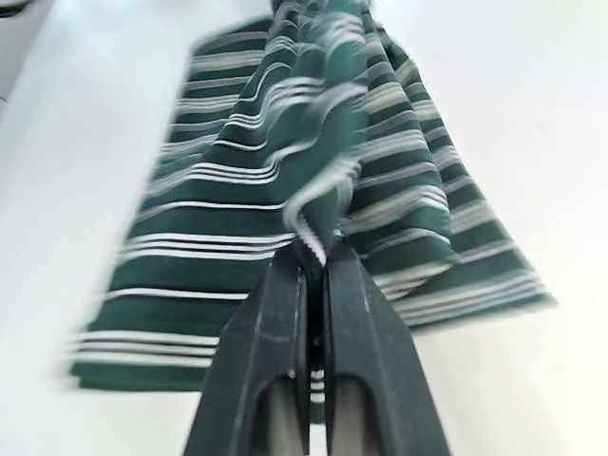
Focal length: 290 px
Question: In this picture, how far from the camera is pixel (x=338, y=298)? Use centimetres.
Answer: ~6.4 cm.

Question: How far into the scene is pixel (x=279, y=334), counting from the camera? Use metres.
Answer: ~0.059 m.

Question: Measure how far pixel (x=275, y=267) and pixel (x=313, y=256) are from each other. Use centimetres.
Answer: ~1.0 cm.

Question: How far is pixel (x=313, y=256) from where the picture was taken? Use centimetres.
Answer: ~7.3 cm.

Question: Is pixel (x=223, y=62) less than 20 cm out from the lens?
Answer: No.

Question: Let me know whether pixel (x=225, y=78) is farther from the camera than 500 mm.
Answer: No.

